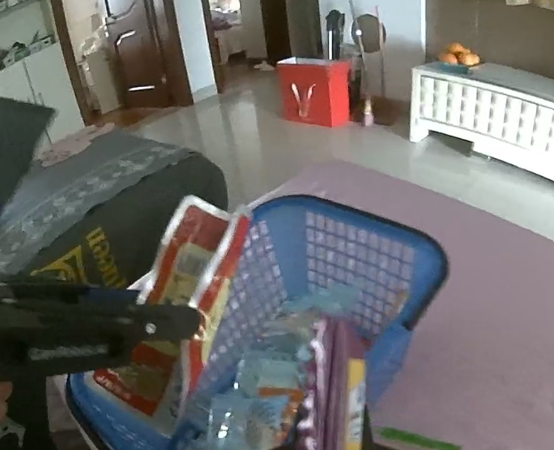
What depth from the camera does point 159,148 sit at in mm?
915

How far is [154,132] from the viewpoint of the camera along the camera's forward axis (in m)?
2.463

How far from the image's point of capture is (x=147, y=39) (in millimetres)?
2678

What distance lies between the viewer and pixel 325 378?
78 mm

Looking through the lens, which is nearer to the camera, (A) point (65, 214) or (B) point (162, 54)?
(A) point (65, 214)

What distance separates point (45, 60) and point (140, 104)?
123.3cm

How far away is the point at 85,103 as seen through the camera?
2314 mm

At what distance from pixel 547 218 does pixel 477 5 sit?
3.475 feet

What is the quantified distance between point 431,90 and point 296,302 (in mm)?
1479

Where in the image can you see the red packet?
(189, 291)

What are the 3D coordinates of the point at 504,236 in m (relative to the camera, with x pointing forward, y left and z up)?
(0.451, -0.294, -0.002)

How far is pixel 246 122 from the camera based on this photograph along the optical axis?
7.270 feet

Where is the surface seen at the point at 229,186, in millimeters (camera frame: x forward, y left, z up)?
(1607, 195, 161)

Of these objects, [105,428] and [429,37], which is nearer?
[105,428]

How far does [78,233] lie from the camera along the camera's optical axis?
661 mm

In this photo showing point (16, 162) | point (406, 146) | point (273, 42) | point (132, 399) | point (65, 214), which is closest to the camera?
point (16, 162)

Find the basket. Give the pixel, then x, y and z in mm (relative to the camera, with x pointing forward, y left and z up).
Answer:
(367,246), at (317, -74, -17)

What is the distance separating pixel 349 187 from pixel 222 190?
1.189 ft

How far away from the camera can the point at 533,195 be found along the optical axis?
4.108ft
